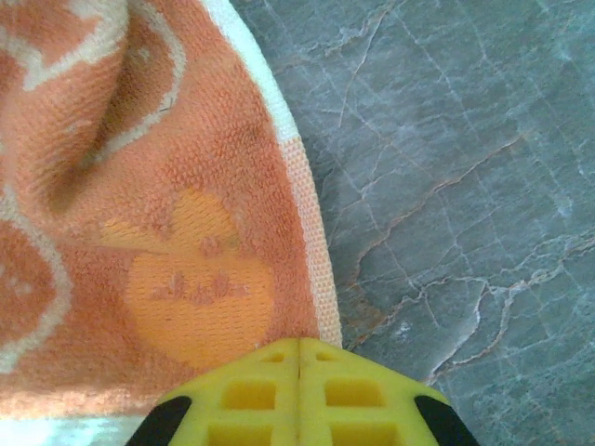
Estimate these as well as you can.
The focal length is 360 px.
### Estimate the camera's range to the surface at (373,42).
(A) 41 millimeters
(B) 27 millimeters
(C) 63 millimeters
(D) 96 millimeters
D

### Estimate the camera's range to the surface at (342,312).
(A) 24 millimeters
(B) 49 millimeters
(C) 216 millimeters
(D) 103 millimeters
D

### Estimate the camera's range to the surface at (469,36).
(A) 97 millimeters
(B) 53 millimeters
A

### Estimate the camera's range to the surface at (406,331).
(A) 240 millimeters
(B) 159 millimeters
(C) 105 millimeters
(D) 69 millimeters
C

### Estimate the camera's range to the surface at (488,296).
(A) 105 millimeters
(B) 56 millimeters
A

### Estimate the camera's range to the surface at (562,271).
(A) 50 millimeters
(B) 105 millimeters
B

